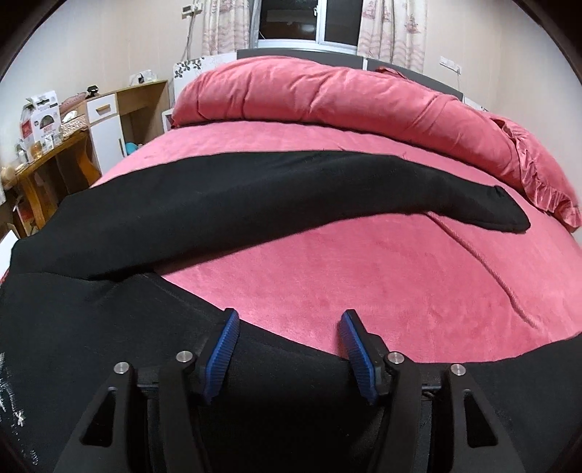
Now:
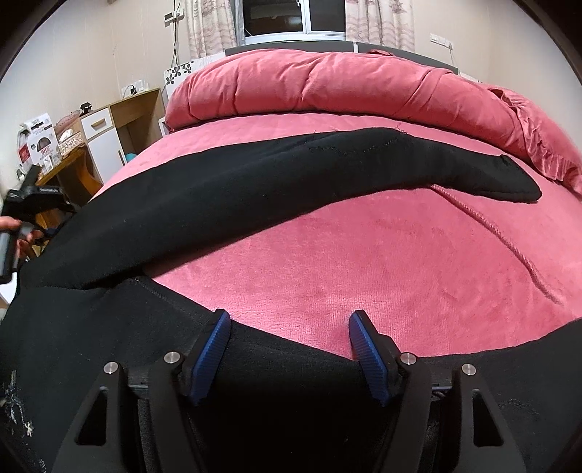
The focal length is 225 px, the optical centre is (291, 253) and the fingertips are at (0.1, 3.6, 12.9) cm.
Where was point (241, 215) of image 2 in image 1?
[253, 225]
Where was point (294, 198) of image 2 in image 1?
[304, 214]
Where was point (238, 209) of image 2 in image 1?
[251, 219]
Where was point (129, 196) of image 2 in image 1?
[136, 191]
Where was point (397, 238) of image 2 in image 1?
[394, 259]
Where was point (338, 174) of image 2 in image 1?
[345, 196]
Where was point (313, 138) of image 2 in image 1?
[321, 156]
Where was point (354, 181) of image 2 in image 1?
[359, 202]
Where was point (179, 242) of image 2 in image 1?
[192, 244]
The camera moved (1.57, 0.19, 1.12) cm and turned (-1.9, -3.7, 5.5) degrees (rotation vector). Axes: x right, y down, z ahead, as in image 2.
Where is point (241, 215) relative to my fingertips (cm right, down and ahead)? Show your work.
Match in image 1: (253, 225)
Lens distortion: small
Corrected for the turn = (253, 225) rotated by (1.9, 3.7, -5.5) degrees = (265, 221)
Parallax in x = 265 - 241 = 24 px
Pixels from centre = 265 - 291 = -26 px
Depth = (focal length * move right - pixels from centre * move ahead) / parallax = (225 * 1.57 - (-26) * 1.12) / 24 = (353.25 - (-29.12)) / 24 = 382.37 / 24 = 15.9 cm
Right of the camera = (x - centre x) * depth / focal length = (241 - 291) * 15.9 / 225 = -3.5 cm
Down from the camera = (y - centre y) * depth / focal length = (215 - 253) * 15.9 / 225 = -2.7 cm
Offset = (right, down, depth) - fingertips = (-3.5, -2.7, 15.9) - (0.1, 3.6, 12.9) = (-3.6, -6.3, 3.0) cm
If I closed now, would that point be between the fingertips? no
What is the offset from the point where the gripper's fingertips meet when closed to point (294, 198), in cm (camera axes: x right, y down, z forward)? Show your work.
Match in image 1: (304, 214)
Lens distortion: small
Corrected for the turn = (304, 214) rotated by (1.9, 3.7, -5.5) degrees = (315, 204)
Parallax in x = 315 - 294 = 21 px
Pixels from centre = 315 - 291 = 24 px
Depth = (focal length * move right - pixels from centre * move ahead) / parallax = (225 * 1.57 - 24 * 1.12) / 21 = (353.25 - 26.88) / 21 = 326.37 / 21 = 15.5 cm
Right of the camera = (x - centre x) * depth / focal length = (294 - 291) * 15.5 / 225 = 0.2 cm
Down from the camera = (y - centre y) * depth / focal length = (198 - 253) * 15.5 / 225 = -3.8 cm
Offset = (right, down, depth) - fingertips = (0.2, -3.8, 15.5) - (0.1, 3.6, 12.9) = (0.1, -7.4, 2.6) cm
If I closed now, would that point be between the fingertips? no
